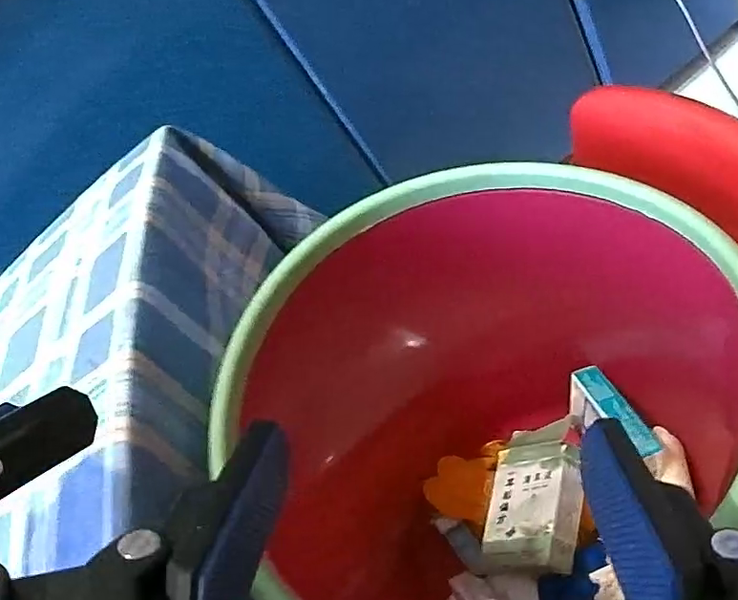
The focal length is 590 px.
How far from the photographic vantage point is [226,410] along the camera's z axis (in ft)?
0.863

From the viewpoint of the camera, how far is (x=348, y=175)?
0.775 metres

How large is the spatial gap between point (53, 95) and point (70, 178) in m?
0.103

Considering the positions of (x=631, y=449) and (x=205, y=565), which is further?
(x=631, y=449)

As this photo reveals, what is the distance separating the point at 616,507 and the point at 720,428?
0.748 feet

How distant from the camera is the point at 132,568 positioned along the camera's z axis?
7.2cm

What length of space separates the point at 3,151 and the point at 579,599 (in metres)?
0.706

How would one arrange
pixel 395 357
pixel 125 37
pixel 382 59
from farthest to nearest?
1. pixel 382 59
2. pixel 125 37
3. pixel 395 357

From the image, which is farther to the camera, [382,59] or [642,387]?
[382,59]

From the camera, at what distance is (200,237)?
0.367m

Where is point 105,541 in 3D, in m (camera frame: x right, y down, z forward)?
(-0.100, 0.090, 0.190)

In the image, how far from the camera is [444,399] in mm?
395

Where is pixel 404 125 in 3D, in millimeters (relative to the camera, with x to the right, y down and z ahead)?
(45, -234, 763)

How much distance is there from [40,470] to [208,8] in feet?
1.913

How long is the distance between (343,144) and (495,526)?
1.763ft

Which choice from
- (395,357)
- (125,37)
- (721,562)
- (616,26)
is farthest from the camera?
(616,26)

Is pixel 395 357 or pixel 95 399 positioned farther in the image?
pixel 395 357

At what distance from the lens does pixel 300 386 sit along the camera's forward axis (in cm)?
30.6

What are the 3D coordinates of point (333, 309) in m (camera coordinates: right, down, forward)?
(-0.019, 0.005, 0.318)

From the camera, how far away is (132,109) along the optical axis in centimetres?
61.1

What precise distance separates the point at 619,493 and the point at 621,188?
19.7cm

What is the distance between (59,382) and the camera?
275 mm

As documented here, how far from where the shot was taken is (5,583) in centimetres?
6.8
